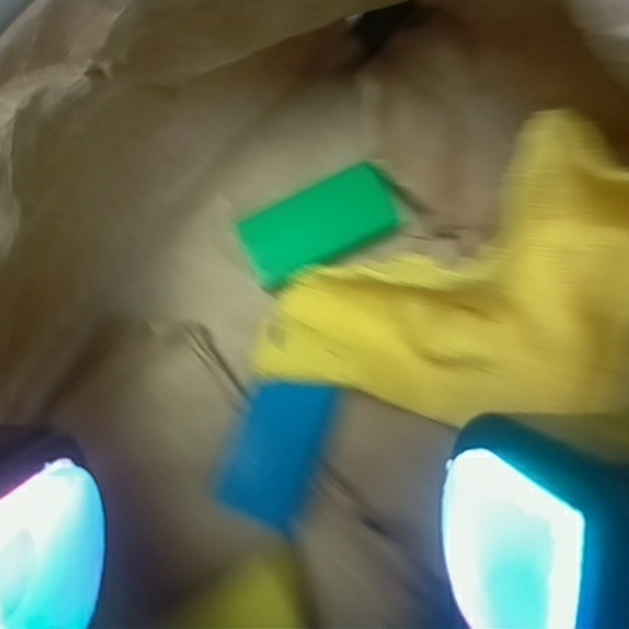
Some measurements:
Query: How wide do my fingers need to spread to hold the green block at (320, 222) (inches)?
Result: 1.2 inches
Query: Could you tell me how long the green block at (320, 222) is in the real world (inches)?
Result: 2.6 inches
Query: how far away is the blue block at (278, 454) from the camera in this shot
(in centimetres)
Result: 15.9 centimetres
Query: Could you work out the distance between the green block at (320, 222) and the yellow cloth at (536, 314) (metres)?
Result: 0.086 metres
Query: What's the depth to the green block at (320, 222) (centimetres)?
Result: 18.1 centimetres
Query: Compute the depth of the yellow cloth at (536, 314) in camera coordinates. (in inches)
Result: 6.7 inches
